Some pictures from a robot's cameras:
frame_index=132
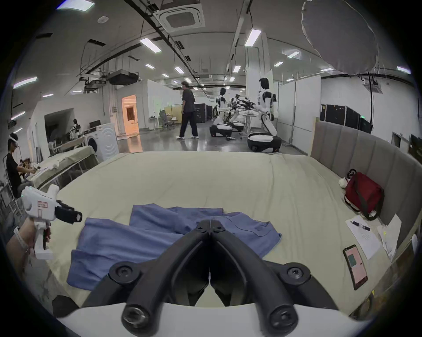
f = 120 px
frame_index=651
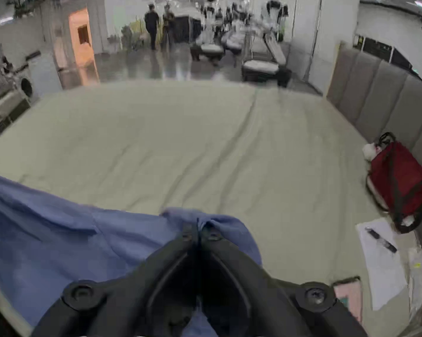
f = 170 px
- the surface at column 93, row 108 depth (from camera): 0.58 m
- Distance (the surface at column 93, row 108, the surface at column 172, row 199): 0.60 m
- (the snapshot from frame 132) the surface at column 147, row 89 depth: 5.31 m
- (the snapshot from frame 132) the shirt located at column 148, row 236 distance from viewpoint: 0.29 m
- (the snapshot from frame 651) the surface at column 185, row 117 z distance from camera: 0.52 m
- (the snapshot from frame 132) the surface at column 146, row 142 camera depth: 3.83 m
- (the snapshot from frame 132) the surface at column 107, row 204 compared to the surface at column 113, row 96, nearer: The surface at column 107, row 204
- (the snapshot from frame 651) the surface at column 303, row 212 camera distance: 0.30 m
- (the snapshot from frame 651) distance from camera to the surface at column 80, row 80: 2.66 m
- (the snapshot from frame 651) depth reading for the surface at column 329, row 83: 0.76 m
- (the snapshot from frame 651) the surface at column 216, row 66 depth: 2.83 m
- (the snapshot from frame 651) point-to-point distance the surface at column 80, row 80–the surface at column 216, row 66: 3.09 m
